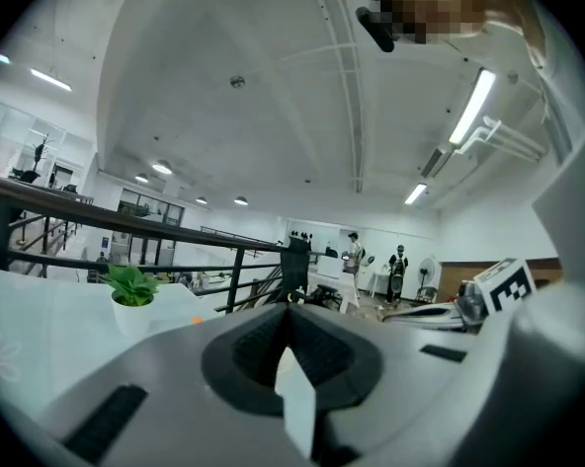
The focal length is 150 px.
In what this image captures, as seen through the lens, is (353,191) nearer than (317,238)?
Yes

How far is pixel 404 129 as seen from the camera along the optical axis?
1.99 m

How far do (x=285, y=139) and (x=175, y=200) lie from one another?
16.206ft

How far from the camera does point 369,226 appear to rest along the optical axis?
476.7 centimetres

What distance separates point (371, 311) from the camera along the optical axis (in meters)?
2.90

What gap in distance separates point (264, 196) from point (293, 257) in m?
4.76

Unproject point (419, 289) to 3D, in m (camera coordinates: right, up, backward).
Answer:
(3.691, -1.648, -3.441)

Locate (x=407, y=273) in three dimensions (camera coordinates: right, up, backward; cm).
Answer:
(373.5, -132.5, -408.1)

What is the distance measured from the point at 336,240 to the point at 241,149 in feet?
14.60

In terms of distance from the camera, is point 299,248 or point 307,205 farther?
point 307,205

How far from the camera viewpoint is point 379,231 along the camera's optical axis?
4.69m

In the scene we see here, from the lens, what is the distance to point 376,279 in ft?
13.74

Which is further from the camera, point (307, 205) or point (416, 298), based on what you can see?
point (307, 205)

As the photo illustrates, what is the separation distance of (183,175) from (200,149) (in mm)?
2316

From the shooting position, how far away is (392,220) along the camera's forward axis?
451.5 cm

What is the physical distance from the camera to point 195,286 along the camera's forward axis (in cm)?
621.4

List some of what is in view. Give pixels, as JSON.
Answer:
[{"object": "small green potted plant", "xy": [130, 285]}]

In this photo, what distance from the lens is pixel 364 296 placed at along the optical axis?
3.98 meters
